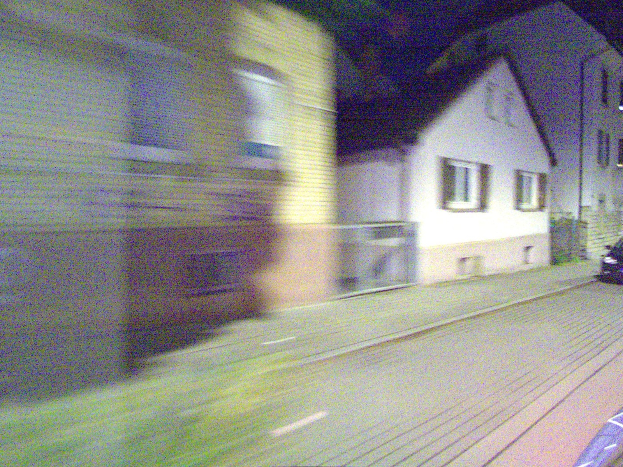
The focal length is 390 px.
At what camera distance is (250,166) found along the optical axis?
6074mm

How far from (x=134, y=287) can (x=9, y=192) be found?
168 cm

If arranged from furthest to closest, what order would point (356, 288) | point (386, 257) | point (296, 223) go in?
point (386, 257), point (356, 288), point (296, 223)

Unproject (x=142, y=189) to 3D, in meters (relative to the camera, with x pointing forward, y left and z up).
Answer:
(5.05, 2.22, 0.56)

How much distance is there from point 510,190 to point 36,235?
41.2 feet

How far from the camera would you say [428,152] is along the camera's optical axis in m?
9.37

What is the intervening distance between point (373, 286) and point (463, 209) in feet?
13.3

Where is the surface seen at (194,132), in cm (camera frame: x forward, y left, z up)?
(547, 166, 137)

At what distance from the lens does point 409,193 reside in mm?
9491

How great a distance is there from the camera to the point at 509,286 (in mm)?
9458

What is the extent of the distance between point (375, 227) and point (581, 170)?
1629 cm

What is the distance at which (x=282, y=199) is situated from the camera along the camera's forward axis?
21.3 ft

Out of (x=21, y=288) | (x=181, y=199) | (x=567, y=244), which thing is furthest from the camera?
(x=567, y=244)

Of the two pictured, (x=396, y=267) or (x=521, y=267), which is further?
(x=521, y=267)

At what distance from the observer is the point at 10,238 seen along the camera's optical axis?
4.13 metres

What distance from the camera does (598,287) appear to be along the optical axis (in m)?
9.96

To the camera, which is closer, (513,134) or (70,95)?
(70,95)

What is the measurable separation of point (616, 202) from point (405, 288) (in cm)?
1976

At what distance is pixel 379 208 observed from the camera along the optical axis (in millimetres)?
10308

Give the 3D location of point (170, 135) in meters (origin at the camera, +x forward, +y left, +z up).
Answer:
(5.45, 2.00, 1.34)

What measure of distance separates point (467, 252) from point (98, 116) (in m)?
9.32

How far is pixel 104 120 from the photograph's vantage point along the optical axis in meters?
4.73

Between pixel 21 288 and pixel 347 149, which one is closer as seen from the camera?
pixel 21 288
